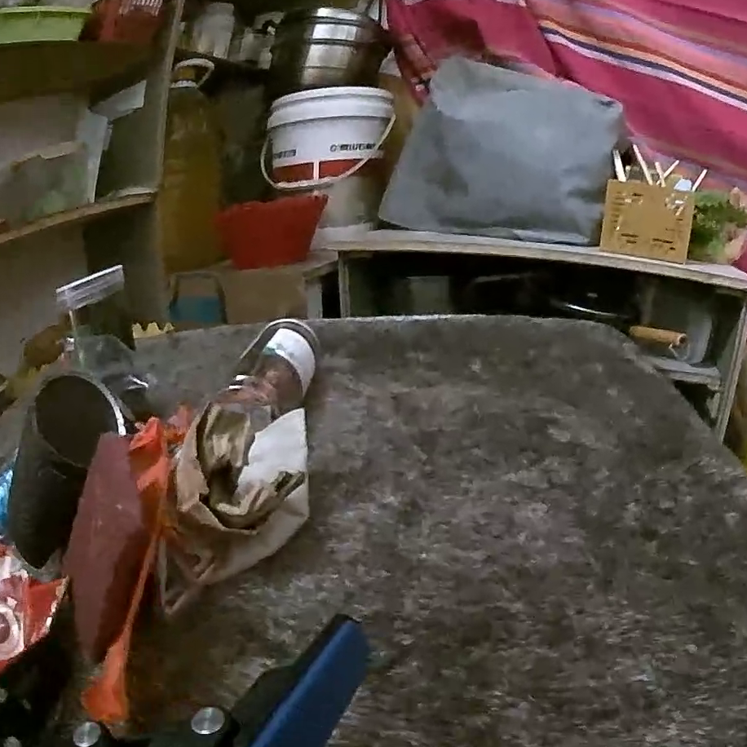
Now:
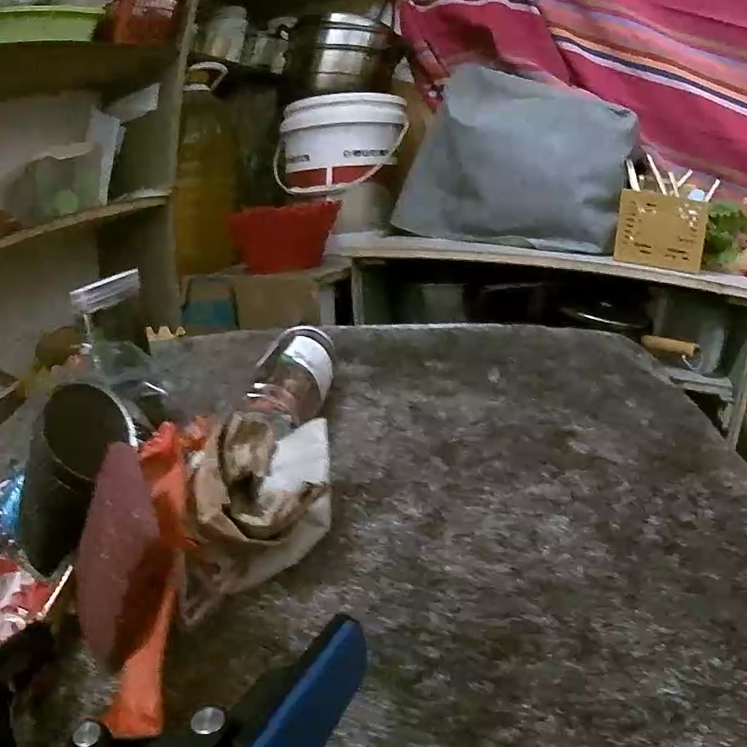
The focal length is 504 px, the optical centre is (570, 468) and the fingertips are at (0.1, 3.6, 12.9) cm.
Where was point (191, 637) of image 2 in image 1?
[171, 627]
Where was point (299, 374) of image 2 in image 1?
[280, 366]
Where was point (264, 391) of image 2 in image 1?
[245, 382]
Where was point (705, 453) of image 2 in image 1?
[687, 441]
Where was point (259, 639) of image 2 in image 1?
[237, 628]
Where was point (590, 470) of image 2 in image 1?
[571, 458]
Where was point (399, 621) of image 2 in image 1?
[374, 609]
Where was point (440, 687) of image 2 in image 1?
[413, 674]
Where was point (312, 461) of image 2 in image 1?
[291, 451]
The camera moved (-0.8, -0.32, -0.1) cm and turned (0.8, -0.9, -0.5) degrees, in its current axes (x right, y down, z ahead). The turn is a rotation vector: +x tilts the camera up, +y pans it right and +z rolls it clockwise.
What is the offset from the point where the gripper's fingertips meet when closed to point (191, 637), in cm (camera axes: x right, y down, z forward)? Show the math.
In image 1: (171, 627)
Lens distortion: too large to triangulate
Estimated depth ≈ 15.6 cm
Right of the camera ≈ -15.8 cm
Down from the camera ≈ 7.1 cm
From the fingertips = (right, down, depth) - fingertips = (-15.8, 7.1, 15.6) - (0.1, 3.6, 12.9) = (-15.9, 3.5, 2.7) cm
Between the fingers? no
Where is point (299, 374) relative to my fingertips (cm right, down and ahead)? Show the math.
In image 1: (280, 366)
Lens distortion: too large to triangulate
Estimated depth ≈ 29.2 cm
Right of the camera ≈ -17.8 cm
Down from the camera ≈ -6.1 cm
From the fingertips = (right, down, depth) - fingertips = (-17.8, -6.1, 29.2) - (0.1, 3.6, 12.9) = (-17.9, -9.7, 16.3) cm
Between the fingers? no
